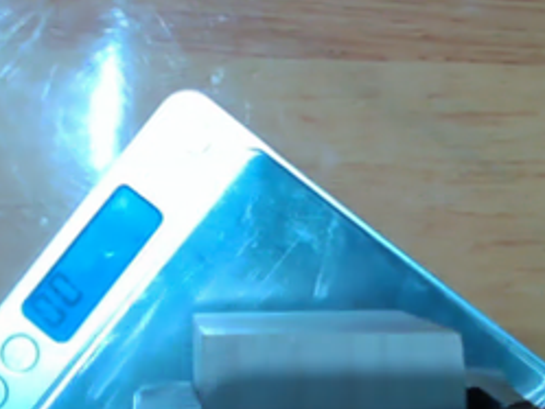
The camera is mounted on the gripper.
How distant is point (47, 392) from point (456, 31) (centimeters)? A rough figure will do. 15
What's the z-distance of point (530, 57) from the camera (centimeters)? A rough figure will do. 28
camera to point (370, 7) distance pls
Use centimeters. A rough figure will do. 28
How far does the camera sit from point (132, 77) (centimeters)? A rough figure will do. 27
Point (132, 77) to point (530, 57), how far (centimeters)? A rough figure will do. 11
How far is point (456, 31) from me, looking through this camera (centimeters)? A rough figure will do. 28
